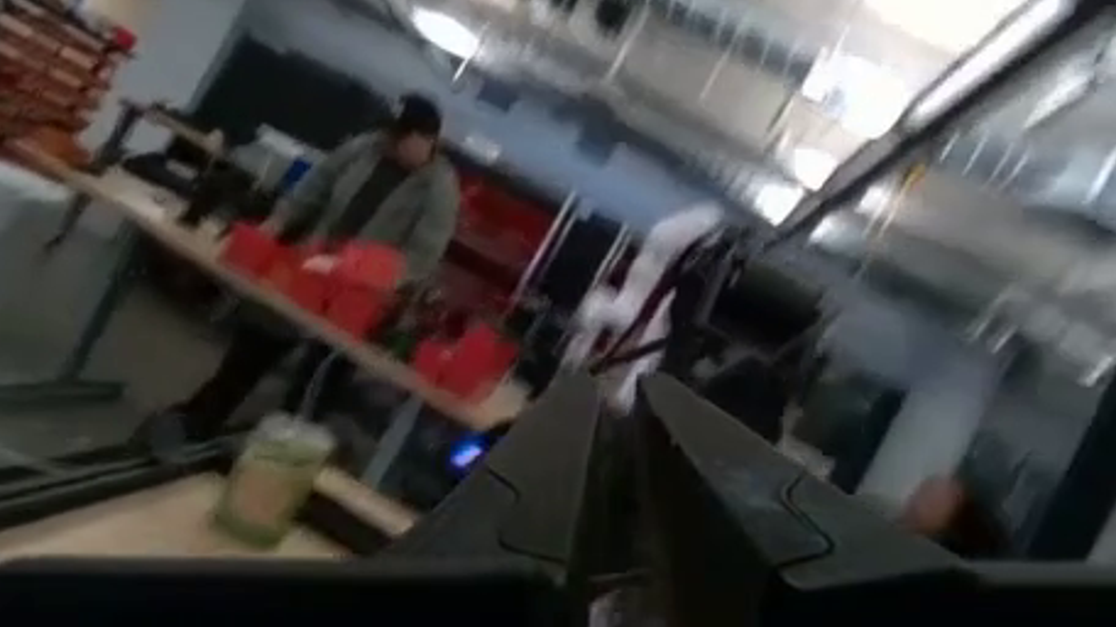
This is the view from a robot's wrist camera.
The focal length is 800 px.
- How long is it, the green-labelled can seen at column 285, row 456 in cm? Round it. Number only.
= 11
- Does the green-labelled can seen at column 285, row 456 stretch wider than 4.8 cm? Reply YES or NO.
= YES
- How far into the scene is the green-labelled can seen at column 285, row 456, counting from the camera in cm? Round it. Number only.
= 69
